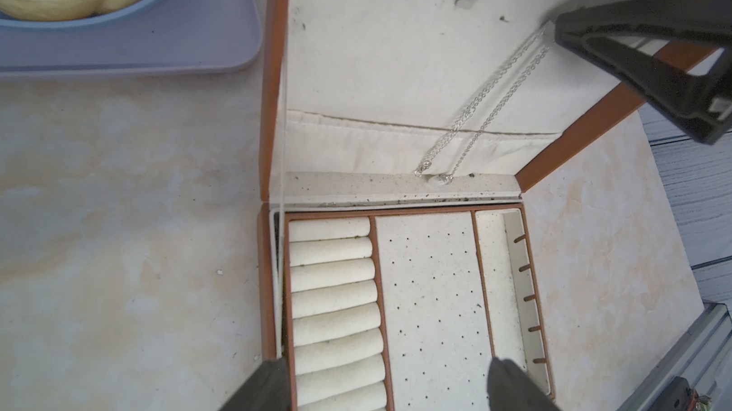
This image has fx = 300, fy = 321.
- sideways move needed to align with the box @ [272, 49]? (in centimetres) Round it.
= left by 4
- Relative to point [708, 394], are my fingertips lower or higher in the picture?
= higher
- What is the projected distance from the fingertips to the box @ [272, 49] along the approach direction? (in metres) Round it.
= 0.06
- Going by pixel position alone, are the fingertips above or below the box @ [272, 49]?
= below
